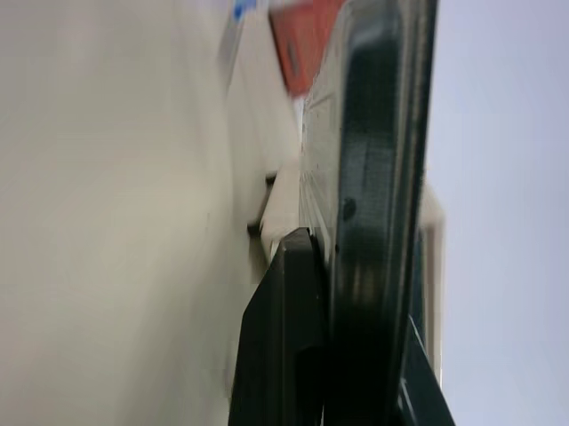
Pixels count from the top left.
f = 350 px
(1) Along the viewing direction, how far away is the surface at x=322, y=321?
Solution: 6.2 cm
(2) Find the depth of the surface at x=432, y=380.
Solution: 6.4 cm
(3) Estimate the distance from the camera to the surface at x=319, y=243.
Solution: 7.4 cm
